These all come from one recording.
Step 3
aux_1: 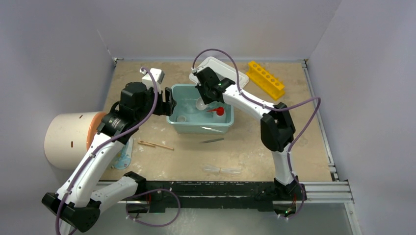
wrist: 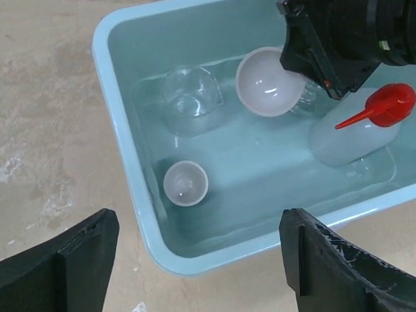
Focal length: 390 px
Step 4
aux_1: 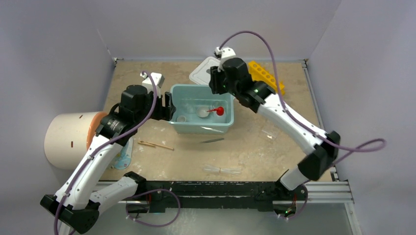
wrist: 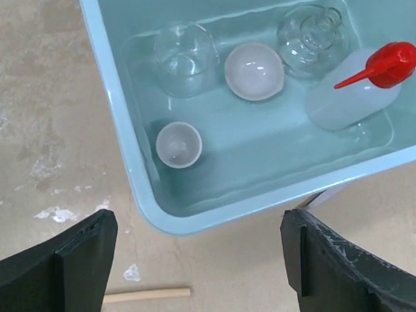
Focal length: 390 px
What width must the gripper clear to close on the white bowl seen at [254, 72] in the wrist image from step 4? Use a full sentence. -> The span of the white bowl seen at [254, 72] in the wrist image from step 4 from edge to edge is 66 millimetres.
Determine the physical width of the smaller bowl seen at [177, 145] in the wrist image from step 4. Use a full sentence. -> In reality, the smaller bowl seen at [177, 145] in the wrist image from step 4 is 44 millimetres wide.
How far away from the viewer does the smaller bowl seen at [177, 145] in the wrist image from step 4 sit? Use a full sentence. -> Looking through the camera, the smaller bowl seen at [177, 145] in the wrist image from step 4 is about 380 millimetres away.
